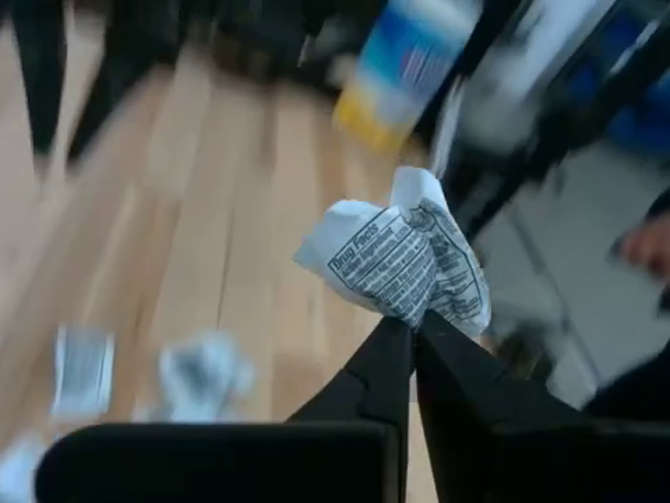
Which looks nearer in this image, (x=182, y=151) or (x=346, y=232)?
(x=346, y=232)

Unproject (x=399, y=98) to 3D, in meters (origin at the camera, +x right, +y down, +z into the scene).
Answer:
(0.082, -0.191, 0.563)

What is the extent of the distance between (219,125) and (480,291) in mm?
470

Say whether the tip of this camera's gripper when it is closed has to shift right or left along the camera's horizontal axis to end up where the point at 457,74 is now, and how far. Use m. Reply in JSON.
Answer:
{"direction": "right", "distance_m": 0.159}

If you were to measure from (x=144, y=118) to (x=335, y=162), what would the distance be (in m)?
0.22

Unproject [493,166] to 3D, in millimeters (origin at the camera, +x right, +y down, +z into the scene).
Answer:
(281, -149, 781)

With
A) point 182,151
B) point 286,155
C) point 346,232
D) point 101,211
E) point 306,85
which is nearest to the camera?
point 346,232

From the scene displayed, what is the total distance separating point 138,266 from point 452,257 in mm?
301

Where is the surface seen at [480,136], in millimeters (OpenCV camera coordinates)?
(269, -212, 814)

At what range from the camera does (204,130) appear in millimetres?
507

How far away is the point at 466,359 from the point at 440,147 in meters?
0.63

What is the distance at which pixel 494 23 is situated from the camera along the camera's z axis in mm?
592

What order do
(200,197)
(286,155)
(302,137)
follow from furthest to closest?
1. (302,137)
2. (286,155)
3. (200,197)

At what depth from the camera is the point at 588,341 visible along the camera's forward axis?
190.9cm

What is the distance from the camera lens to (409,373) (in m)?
0.07

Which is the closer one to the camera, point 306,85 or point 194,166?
point 194,166

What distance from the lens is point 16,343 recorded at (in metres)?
0.28

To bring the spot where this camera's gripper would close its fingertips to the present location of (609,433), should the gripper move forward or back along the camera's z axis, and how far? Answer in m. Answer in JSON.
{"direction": "back", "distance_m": 0.075}

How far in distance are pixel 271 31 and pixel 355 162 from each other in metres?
0.21

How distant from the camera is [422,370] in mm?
89

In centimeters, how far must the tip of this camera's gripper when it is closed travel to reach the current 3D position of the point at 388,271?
1.7

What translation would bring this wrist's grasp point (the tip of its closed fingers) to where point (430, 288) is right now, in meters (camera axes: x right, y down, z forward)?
(0.004, -0.011, 0.000)

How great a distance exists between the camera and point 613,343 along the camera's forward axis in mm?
1933

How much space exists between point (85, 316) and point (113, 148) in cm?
18.5

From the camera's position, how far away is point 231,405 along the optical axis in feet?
1.02

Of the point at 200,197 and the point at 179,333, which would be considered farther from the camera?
the point at 200,197

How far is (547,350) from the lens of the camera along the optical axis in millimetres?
411
